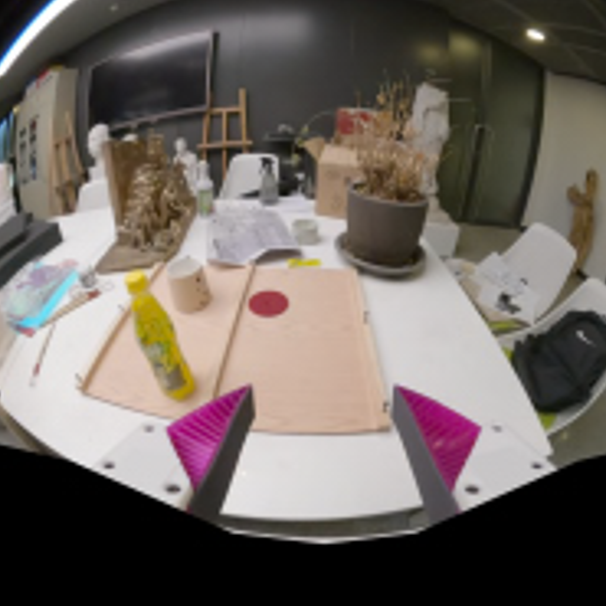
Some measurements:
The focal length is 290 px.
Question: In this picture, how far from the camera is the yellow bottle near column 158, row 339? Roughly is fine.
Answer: About 36 centimetres.

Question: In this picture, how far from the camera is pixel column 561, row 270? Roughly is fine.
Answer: About 92 centimetres.

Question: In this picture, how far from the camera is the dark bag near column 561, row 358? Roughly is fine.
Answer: About 65 centimetres.

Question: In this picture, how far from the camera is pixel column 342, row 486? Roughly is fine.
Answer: About 33 centimetres.

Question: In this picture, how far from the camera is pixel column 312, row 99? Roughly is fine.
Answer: About 216 centimetres.

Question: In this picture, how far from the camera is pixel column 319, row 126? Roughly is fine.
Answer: About 231 centimetres.

